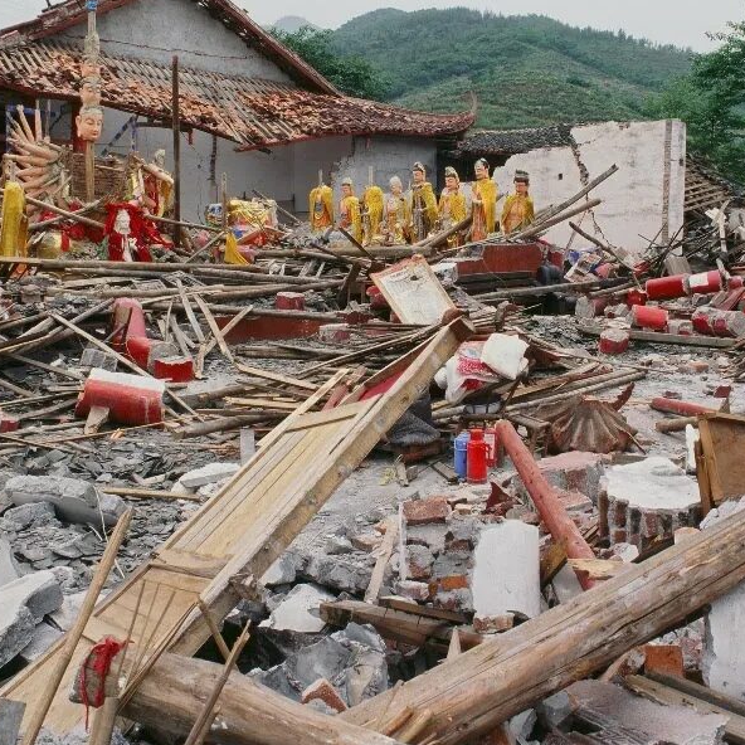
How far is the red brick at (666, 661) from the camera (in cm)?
308.4
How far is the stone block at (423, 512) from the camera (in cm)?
462.5
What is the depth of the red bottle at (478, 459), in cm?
591.0
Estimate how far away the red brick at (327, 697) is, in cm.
281.1
